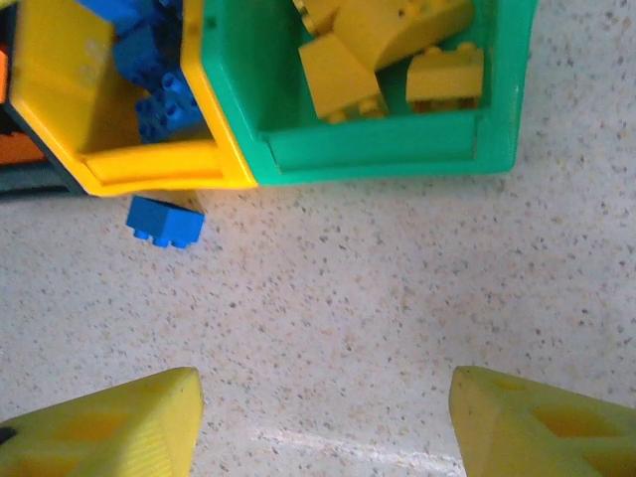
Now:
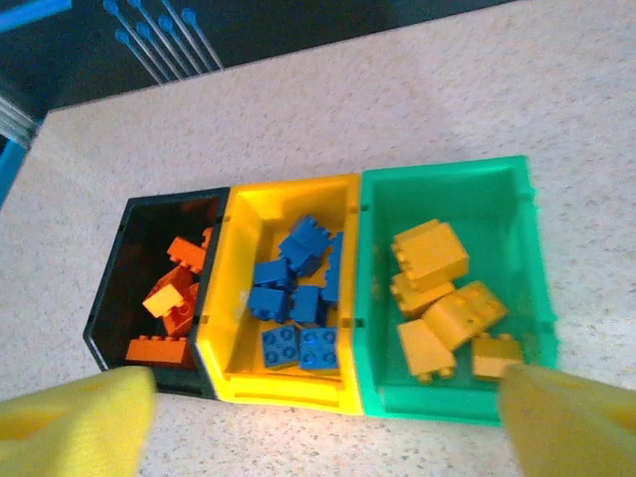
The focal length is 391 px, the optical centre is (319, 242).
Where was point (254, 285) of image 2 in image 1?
[117, 37]
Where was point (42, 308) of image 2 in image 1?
out of view
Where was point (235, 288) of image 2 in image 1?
[71, 34]
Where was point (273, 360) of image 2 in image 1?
[151, 135]
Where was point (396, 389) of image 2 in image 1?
[288, 134]
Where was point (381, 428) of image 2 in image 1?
[294, 208]
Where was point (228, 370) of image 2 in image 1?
[83, 151]
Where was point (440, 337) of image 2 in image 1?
[357, 52]
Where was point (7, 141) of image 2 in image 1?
out of view
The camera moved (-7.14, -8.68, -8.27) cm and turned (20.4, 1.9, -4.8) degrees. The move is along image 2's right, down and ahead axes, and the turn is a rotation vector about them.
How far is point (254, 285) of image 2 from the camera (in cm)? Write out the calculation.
In image 1: (117, 37)
Lens distortion: small
Without the rotation = (117, 37) rotated by (-20.4, -1.9, 4.8) degrees = (135, 176)
Shift in x = 135 - 254 = -119 px
Pixels from centre = 135 - 319 = -184 px
Depth = (focal length × move right - pixels from centre × move ahead) / shift = (391 × (-7.14) - (-184) × (-8.27)) / (-119) = (-2791.74 - 1521.68) / (-119) = -4313.42 / (-119) = 36.2 cm
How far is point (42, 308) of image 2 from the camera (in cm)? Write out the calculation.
In image 1: out of view, so can't triangulate
Depth by eye ≈ 48.0 cm
